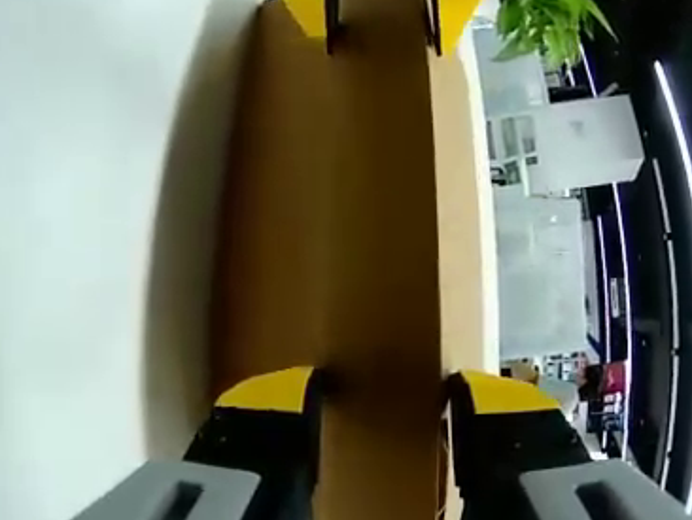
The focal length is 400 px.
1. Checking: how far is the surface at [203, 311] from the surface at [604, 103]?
That's roughly 5.74 metres.
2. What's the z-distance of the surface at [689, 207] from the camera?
Maybe 3.29 metres.
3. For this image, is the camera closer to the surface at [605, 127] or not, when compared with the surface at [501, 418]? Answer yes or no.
no
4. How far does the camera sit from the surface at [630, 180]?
It's about 4.58 metres away.
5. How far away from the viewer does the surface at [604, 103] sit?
Around 4.22 metres.
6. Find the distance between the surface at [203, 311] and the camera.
Somewhere near 0.18 metres.
